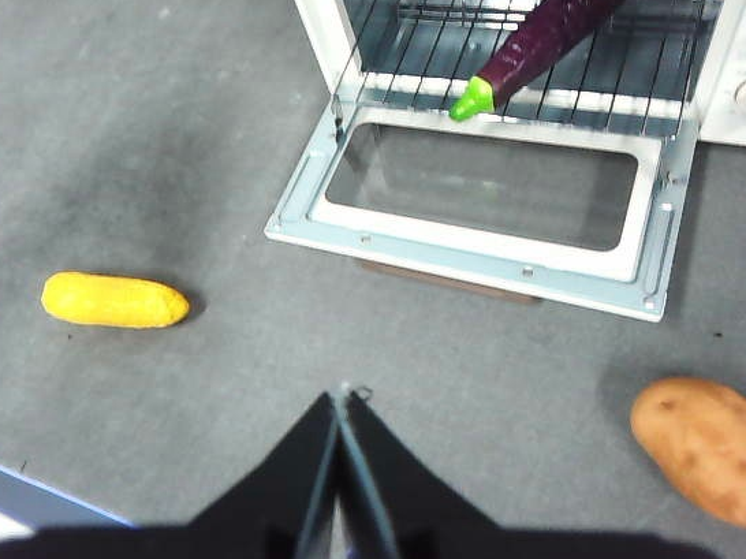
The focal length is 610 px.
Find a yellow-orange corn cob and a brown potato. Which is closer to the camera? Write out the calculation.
Yellow-orange corn cob: at (115, 301), depth ≈ 50.5 cm
Brown potato: at (709, 450), depth ≈ 33.9 cm
Depths: 33.9 < 50.5
Closer: brown potato
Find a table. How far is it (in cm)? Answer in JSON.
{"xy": [99, 126], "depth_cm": 65.9}
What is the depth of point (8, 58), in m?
0.751
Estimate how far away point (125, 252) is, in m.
0.576
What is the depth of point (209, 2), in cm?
70.4
